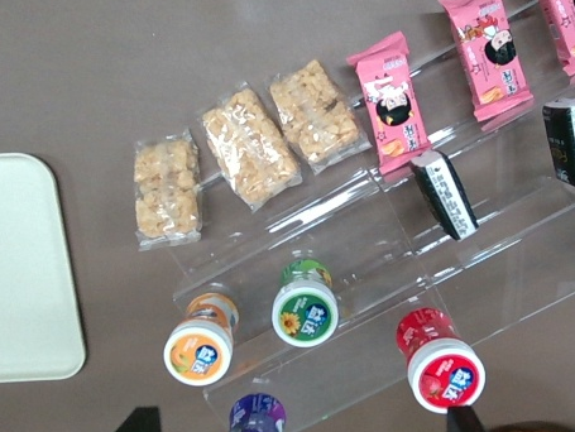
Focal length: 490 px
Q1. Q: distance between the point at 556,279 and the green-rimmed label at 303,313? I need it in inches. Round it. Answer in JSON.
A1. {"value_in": 13}

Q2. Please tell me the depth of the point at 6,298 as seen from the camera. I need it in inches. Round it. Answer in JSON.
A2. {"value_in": 23}

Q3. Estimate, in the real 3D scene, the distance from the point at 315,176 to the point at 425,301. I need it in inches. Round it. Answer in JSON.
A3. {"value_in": 8}

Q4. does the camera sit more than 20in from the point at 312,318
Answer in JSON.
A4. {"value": false}

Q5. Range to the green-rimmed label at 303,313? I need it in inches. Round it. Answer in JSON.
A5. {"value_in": 16}

